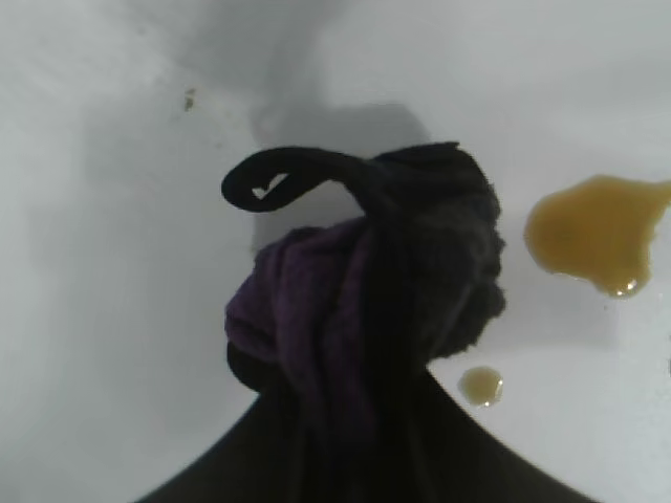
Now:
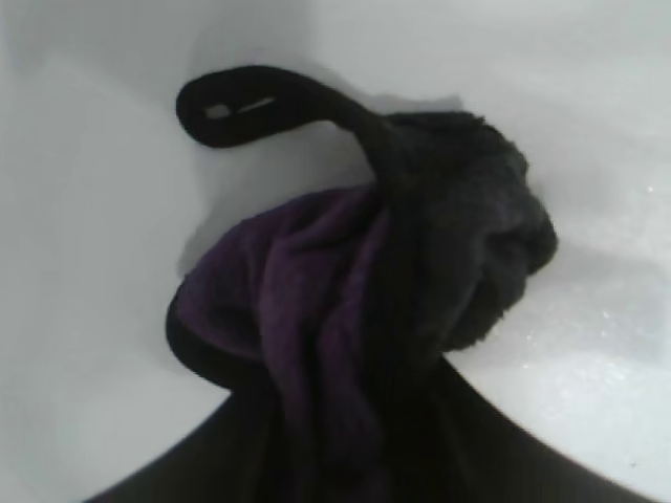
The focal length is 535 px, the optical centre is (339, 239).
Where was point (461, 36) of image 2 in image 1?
out of view
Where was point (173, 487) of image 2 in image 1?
on the gripper
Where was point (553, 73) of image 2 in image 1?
out of view
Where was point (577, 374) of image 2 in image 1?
out of view
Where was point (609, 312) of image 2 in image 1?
out of view
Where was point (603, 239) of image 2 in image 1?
out of view
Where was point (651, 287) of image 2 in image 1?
out of view
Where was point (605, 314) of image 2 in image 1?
out of view
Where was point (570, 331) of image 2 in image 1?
out of view
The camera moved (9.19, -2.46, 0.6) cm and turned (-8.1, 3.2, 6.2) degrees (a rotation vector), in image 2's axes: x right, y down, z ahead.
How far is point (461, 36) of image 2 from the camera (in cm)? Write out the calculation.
In image 1: out of view, so can't triangulate
Depth ≈ 12.0 cm
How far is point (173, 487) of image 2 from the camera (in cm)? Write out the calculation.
In image 1: it moves with the camera, so can't triangulate
Depth ≈ 6.6 cm
